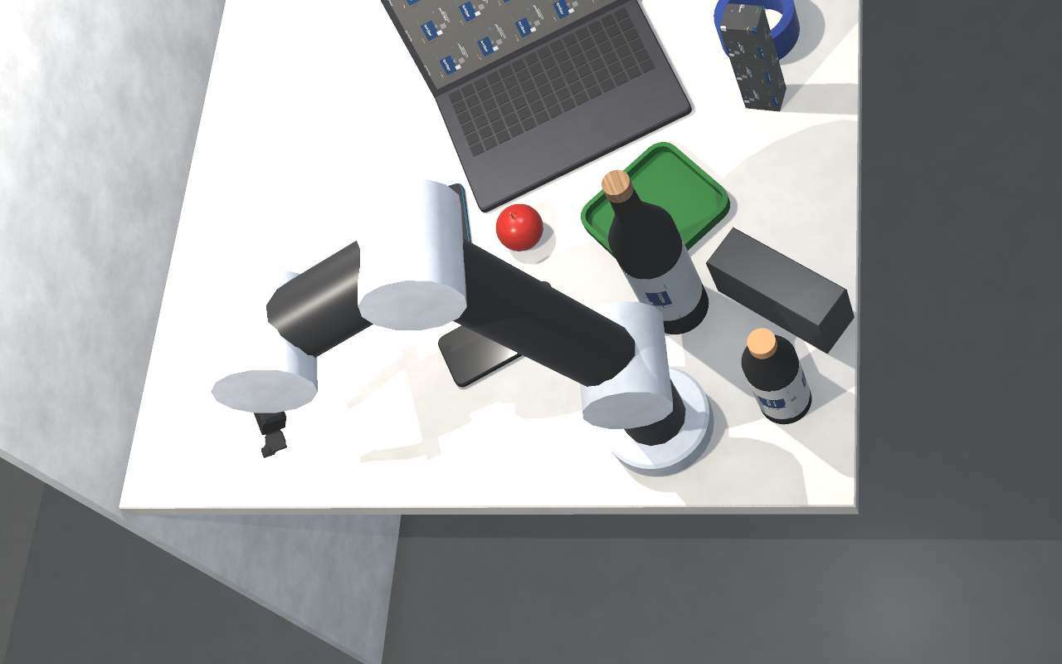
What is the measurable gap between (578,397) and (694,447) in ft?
0.57

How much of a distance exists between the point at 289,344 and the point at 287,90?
86.3 centimetres

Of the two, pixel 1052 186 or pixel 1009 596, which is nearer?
pixel 1009 596

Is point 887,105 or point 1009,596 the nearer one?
point 1009,596

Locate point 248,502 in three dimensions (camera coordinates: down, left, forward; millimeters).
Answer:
(213, 353, 1904)

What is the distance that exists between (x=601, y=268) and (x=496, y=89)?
0.32 metres

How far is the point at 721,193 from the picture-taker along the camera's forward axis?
6.127 ft

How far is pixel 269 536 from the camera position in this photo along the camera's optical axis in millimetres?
2341

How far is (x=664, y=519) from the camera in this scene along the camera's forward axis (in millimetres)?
2673

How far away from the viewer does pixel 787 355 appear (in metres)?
1.63

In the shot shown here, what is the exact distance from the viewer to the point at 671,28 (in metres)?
2.01

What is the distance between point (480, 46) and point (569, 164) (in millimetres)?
218

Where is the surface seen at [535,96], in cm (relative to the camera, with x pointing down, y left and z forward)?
(-31.1, -0.6, 201.4)

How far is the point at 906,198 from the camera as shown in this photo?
9.151 feet

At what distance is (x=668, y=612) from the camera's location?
260.2 cm

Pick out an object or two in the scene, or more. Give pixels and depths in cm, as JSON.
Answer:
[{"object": "bottle", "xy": [654, 256], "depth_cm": 165.5}, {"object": "box", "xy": [753, 56], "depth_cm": 180.8}]

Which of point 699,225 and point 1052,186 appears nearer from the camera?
point 699,225

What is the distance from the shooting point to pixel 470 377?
187.3 centimetres
